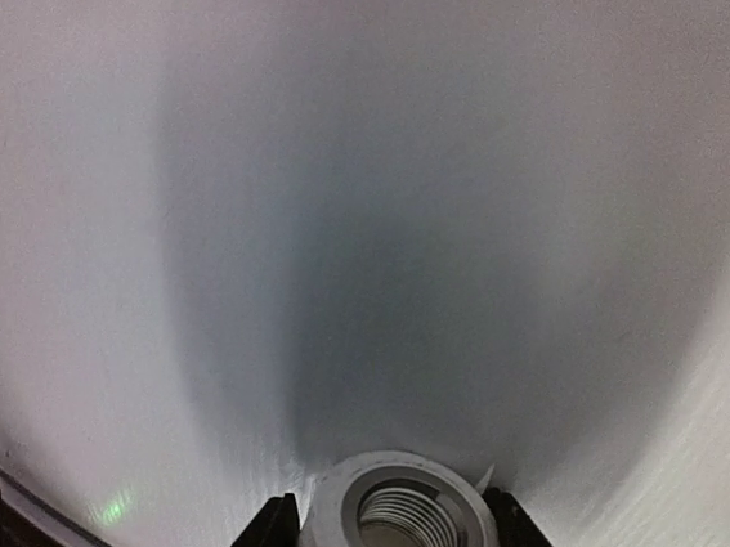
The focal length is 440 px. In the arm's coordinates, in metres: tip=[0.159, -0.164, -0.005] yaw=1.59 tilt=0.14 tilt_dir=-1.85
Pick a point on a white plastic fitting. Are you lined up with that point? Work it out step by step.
White plastic fitting: pixel (398, 533)
Where the gripper would land: (396, 512)
Error right in the image ≈ 0.002 m
Error up in the image ≈ 0.005 m, after correcting for the viewing angle (in raw pixels, the point is below the landing spot)
Image right, in the arm's axes = (cos(yaw), sin(yaw)) = (cos(1.59), sin(1.59)) = (-0.019, 1.000)
Image up, in the arm's axes = (-sin(yaw), cos(yaw)) = (-1.000, -0.019)
Move = error right × image right + error up × image up = 0.002 × (-0.019, 1.000) + 0.005 × (-1.000, -0.019) = (-0.005, 0.002) m
New position = tip + move = (0.159, -0.164) + (-0.005, 0.002) = (0.154, -0.162) m
Distance to move = √((-0.005)² + 0.002²) = 0.005 m
Lined up (within 0.02 m)? 0.005 < 0.02, so yes
